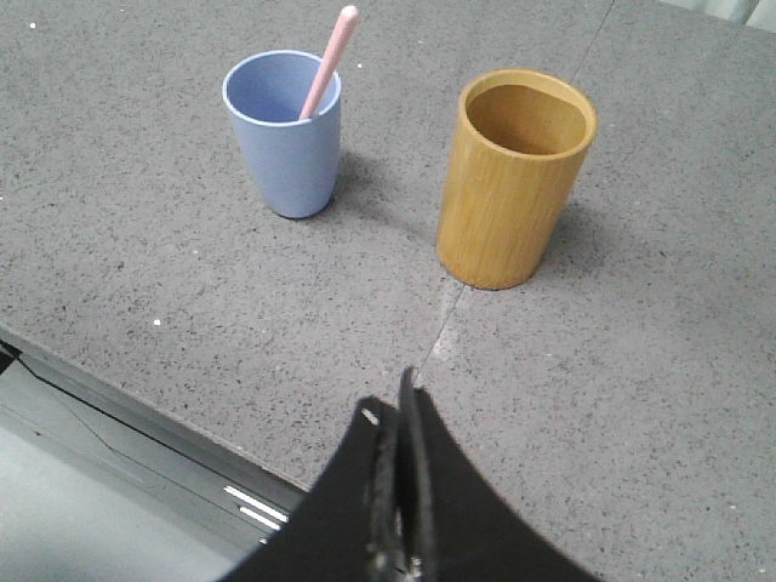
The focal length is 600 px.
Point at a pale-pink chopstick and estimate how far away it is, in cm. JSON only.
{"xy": [343, 21], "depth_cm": 28.5}
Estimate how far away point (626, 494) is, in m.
0.35
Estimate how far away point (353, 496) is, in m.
0.08
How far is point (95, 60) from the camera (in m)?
0.58
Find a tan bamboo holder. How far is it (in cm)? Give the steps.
Position in the image: (526, 126)
Edges: (457, 278), (545, 74)
Span in the image = √((545 - 457)² + (278 - 74)²) = 222 px
Actual span ≈ 14.7 cm
Depth = focal length · actual span / span in the image = 600 · 14.7 / 222 = 39.7 cm
